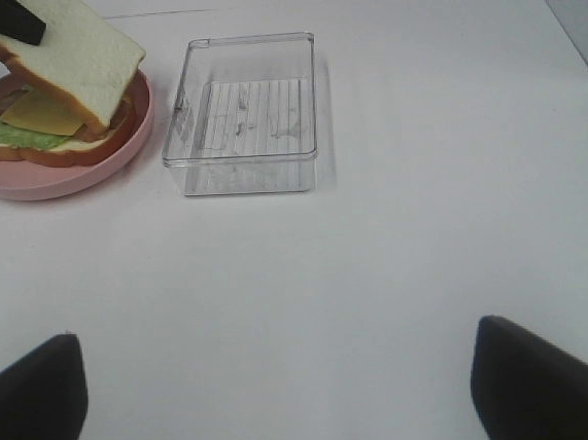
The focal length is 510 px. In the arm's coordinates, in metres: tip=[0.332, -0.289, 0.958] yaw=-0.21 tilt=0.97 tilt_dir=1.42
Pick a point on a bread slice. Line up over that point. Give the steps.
Bread slice: pixel (82, 64)
Spot straight below the gripper: below the picture
Error right in the picture ≈ -0.179 m
Error up in the picture ≈ 0.348 m
Picture right, in the arm's axes = (cos(yaw), sin(yaw)) = (cos(-0.21), sin(-0.21)) = (0.978, -0.208)
Picture up, in the arm's axes = (-sin(yaw), cos(yaw)) = (0.208, 0.978)
Move = error right * picture right + error up * picture up = -0.179 * (0.978, -0.208) + 0.348 * (0.208, 0.978) = (-0.103, 0.378) m
Target = tip + move = (0.332, -0.289) + (-0.103, 0.378) = (0.229, 0.089) m
Length of the move = sqrt((-0.103)^2 + 0.378^2) = 0.392 m
Already lined up (within 0.02 m)? 0.392 >= 0.02, so no
